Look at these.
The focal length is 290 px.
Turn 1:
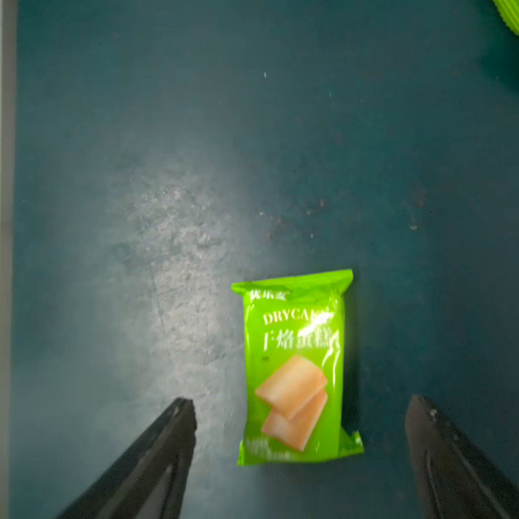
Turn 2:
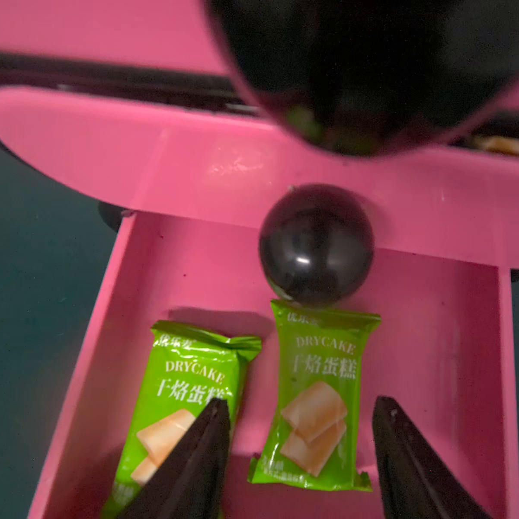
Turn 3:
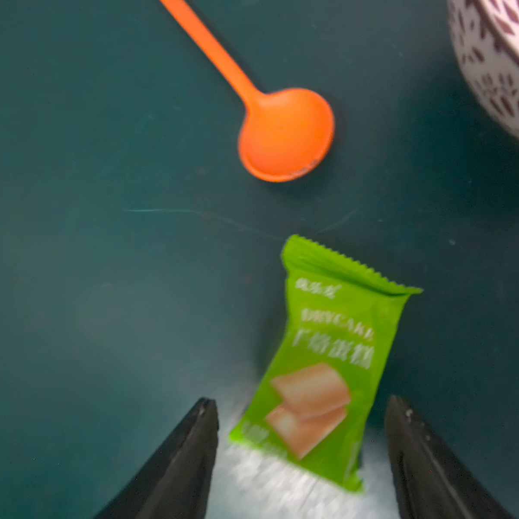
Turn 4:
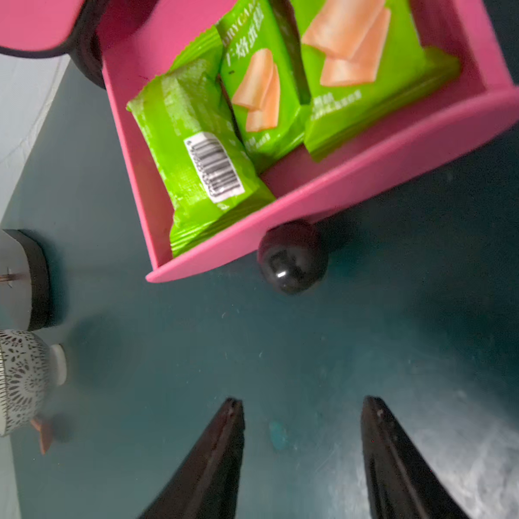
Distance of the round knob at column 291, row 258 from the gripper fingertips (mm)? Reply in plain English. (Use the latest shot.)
About 53mm straight-line.
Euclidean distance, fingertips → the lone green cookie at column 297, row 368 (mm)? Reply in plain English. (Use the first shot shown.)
Around 24mm to the lone green cookie at column 297, row 368.
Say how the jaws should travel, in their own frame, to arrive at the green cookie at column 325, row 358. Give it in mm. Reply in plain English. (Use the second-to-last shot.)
Move 12mm right, 10mm up and 15mm forward.
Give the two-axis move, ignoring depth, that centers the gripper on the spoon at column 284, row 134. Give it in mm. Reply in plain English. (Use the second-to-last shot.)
4mm left and 74mm up to line up with the spoon at column 284, row 134.
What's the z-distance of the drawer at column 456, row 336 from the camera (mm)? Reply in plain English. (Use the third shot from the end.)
It's 152mm away.
